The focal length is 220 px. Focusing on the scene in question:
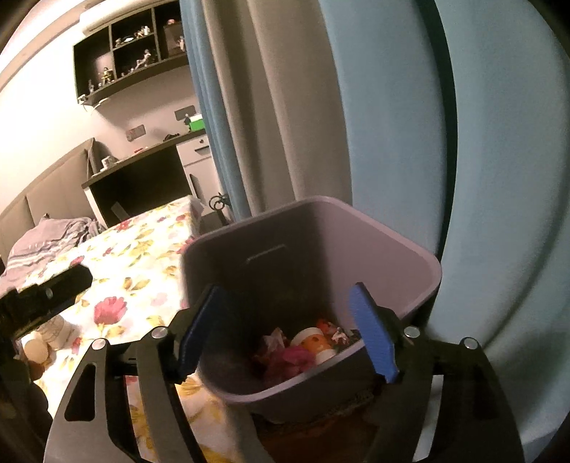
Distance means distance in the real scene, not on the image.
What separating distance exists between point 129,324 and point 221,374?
0.17 meters

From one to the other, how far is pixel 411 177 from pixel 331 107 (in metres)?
0.14

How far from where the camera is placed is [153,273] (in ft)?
1.01

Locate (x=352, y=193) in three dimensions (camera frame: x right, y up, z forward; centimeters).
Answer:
(8.9, 5.0, 28.0)

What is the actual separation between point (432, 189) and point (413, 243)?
6.4 cm

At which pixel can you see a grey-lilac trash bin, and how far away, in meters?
(408, 285), 0.206 meters

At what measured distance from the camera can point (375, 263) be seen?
0.26 meters

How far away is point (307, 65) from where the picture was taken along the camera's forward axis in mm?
226

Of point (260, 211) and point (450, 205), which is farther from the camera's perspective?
point (260, 211)

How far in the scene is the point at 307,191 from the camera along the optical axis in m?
0.34

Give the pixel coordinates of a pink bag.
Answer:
(288, 358)

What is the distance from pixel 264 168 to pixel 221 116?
175mm

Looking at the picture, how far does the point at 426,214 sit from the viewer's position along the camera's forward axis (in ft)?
0.58

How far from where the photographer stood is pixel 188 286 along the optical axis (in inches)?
8.44

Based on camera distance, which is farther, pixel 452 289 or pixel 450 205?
pixel 450 205

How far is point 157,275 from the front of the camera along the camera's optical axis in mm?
299

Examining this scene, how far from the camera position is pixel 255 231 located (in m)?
0.32

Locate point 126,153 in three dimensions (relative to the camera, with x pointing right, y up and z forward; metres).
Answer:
(-1.317, 0.649, 1.430)

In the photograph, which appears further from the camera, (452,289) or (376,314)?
(452,289)
